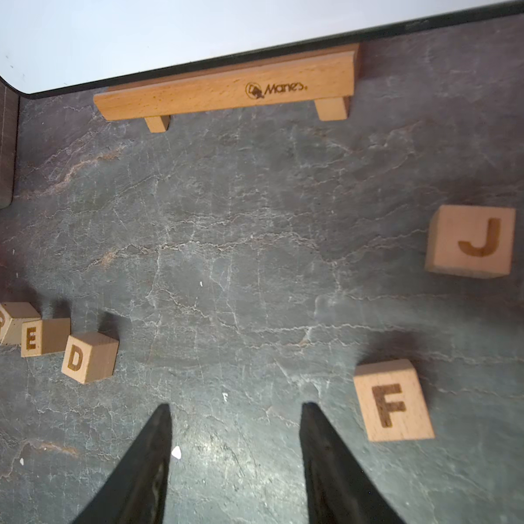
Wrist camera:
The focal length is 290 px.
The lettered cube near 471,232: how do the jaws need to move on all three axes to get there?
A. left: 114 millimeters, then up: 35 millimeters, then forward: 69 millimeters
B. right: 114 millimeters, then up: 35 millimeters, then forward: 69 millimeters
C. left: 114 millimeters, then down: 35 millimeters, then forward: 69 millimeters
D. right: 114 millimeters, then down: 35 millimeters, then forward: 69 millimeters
B

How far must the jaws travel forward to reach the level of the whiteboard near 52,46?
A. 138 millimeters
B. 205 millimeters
B

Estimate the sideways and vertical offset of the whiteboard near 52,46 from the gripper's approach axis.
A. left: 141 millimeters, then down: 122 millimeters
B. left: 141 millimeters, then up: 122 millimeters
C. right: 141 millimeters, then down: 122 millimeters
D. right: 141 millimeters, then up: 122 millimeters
B

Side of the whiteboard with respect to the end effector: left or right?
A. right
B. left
B

